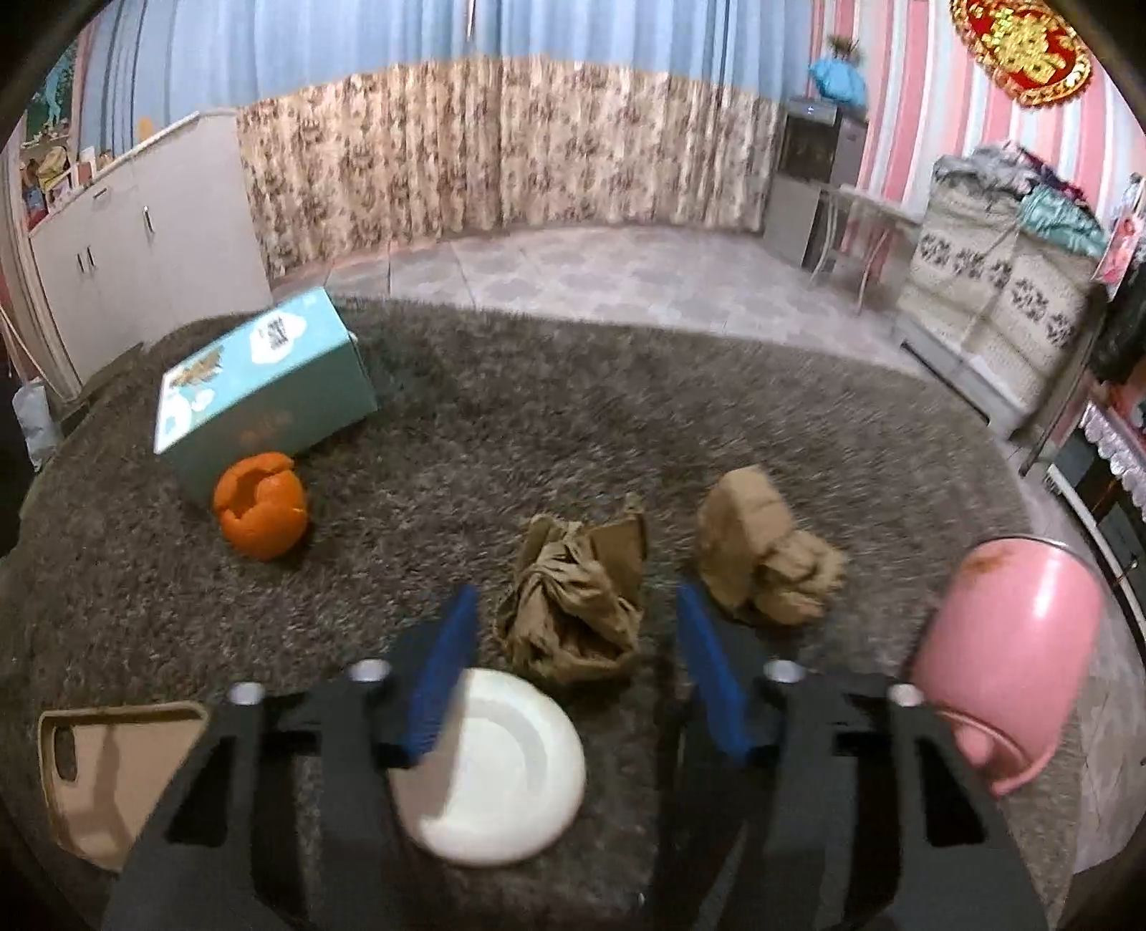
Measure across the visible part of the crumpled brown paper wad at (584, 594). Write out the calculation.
Physical size ≈ 3.9 cm
Edge pixels: (508, 591), (643, 597)
Size in the image = √((643 - 508)² + (597 - 591)²) = 135 px
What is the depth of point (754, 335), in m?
1.405
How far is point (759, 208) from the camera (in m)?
2.222
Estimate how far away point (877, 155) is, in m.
1.515
